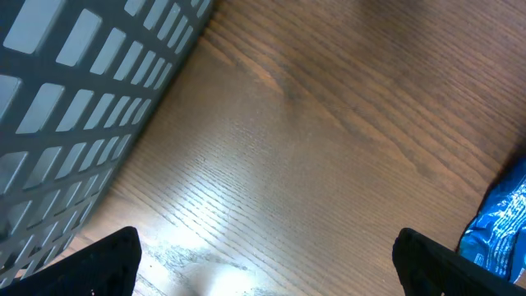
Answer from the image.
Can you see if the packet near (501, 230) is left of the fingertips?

nope

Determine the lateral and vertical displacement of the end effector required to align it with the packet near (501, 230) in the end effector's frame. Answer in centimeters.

right: 24.4, then down: 12.3

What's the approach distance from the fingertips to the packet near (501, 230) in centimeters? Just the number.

13.7

